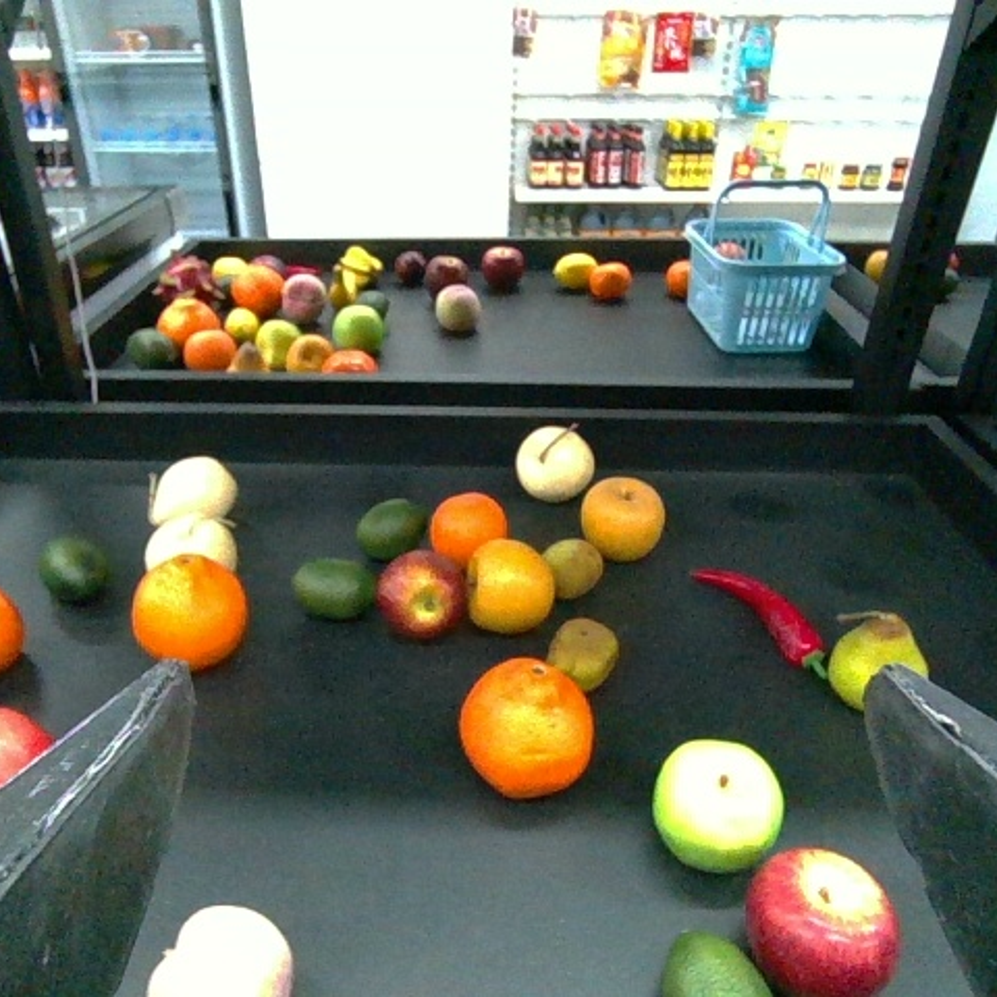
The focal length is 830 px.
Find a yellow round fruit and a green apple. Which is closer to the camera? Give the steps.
Yellow round fruit: at (507, 582), depth ≈ 74.7 cm
Green apple: at (717, 804), depth ≈ 54.0 cm
Comparison: 54.0 < 74.7
Closer: green apple
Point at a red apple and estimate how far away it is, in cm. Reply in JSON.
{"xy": [821, 919], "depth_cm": 46.6}
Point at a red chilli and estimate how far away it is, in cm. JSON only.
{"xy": [761, 611], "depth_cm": 79.3}
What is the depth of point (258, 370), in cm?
131.7
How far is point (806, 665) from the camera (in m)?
0.73
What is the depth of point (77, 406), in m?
1.06
